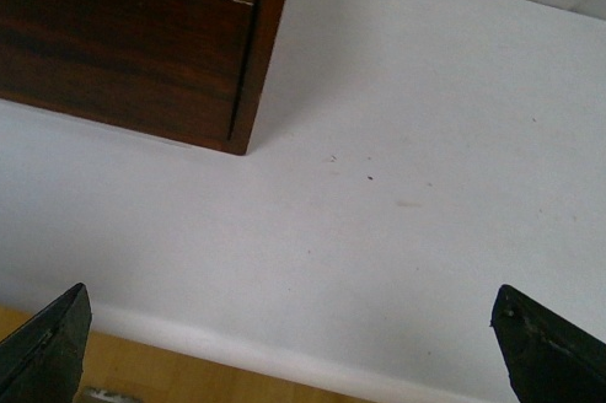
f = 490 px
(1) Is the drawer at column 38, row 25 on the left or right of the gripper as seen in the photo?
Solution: left
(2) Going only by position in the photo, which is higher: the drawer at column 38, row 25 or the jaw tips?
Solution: the drawer at column 38, row 25
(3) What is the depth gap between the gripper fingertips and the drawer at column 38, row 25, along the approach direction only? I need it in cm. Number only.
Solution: 20.7
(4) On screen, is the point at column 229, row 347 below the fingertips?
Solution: yes
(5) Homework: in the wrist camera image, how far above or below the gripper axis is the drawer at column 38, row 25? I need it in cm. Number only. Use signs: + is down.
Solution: -1.2
